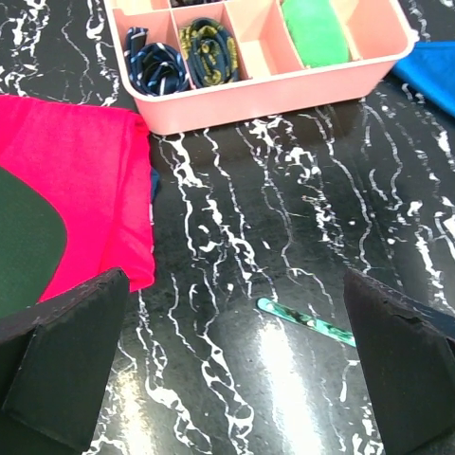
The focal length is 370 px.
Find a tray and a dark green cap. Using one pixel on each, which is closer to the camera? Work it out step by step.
Tray: at (276, 84), depth ≈ 37.1 cm
Dark green cap: at (2, 236), depth ≈ 32.2 cm
Depths: 32.2 < 37.1
Closer: dark green cap
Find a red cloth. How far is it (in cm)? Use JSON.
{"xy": [82, 155], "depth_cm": 36.6}
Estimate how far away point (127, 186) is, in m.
0.375
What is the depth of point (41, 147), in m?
0.364
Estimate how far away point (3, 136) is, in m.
0.362
